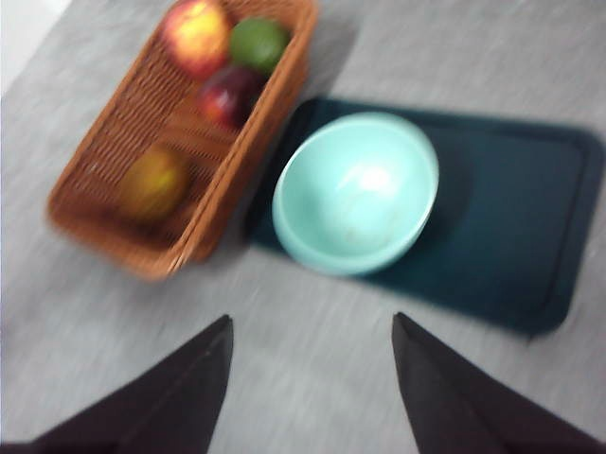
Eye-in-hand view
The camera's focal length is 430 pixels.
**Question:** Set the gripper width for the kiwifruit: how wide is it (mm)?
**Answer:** 77 mm.

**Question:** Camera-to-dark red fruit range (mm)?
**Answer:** 394 mm.

